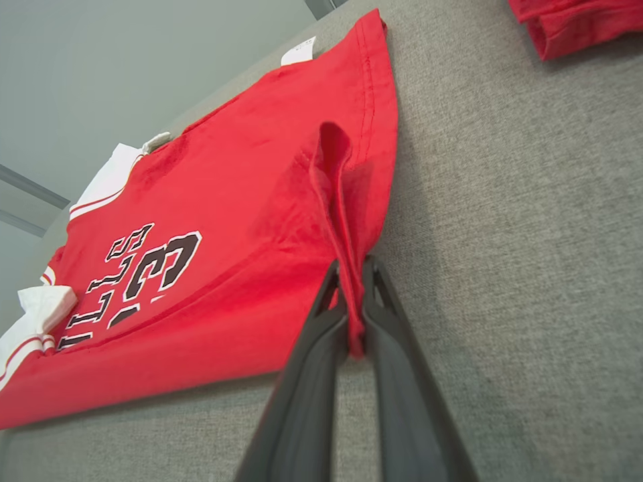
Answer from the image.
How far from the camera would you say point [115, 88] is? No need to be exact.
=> Around 0.70 m.
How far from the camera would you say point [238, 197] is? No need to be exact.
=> Around 0.21 m.
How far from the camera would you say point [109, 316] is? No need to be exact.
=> Around 0.22 m.
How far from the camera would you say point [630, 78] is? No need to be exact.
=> Around 0.11 m.
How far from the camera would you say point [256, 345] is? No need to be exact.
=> Around 0.14 m.
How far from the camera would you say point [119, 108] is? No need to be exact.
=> Around 0.74 m.
